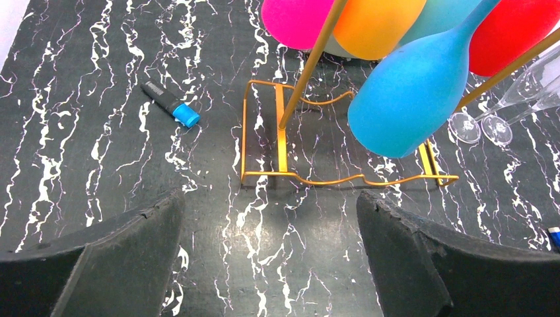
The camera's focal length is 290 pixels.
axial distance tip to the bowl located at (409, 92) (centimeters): 10.2
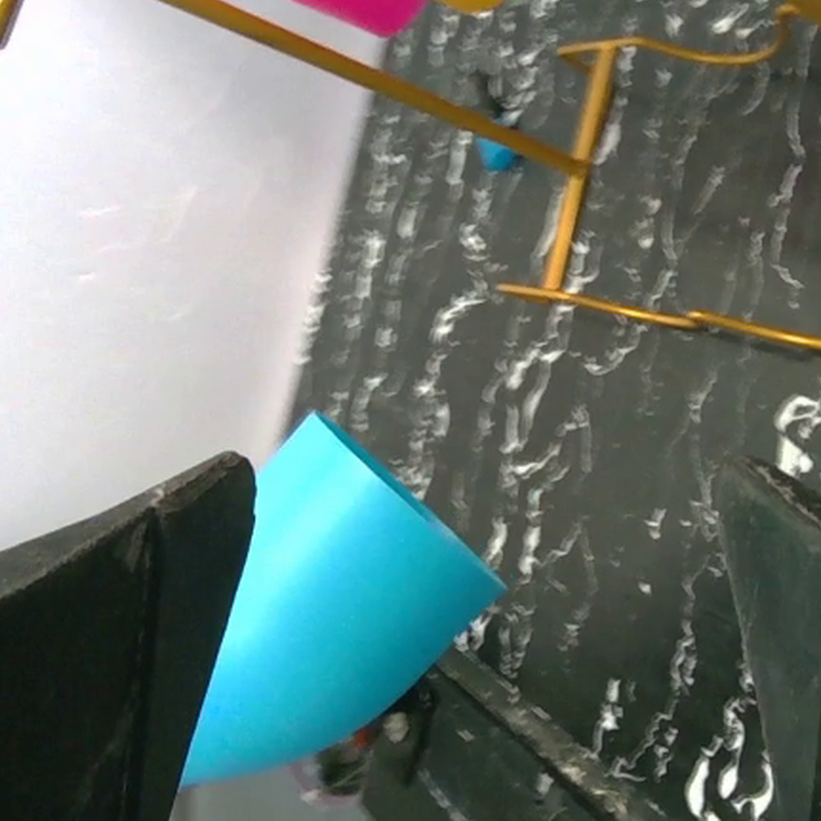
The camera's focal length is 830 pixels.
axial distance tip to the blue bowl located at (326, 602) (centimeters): 1.2
